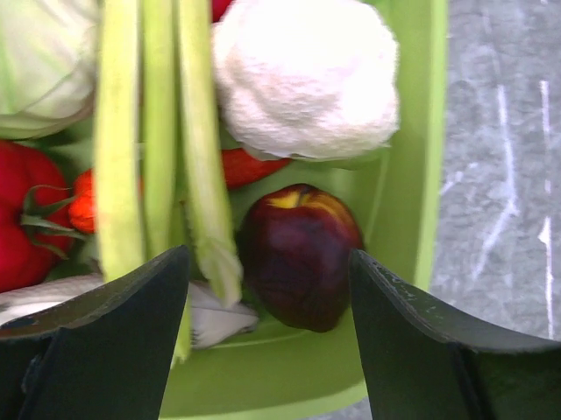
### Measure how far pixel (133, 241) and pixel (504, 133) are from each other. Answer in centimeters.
Around 28.2 centimetres.

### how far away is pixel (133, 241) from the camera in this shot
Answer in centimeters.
Around 16.1 centimetres.

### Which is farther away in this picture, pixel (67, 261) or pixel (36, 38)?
Pixel (67, 261).

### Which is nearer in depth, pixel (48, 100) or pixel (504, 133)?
Pixel (48, 100).

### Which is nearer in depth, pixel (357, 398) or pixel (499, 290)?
Pixel (357, 398).

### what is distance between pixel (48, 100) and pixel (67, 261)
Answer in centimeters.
Around 9.6 centimetres.

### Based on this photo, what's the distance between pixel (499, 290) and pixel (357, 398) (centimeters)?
Around 17.0 centimetres.

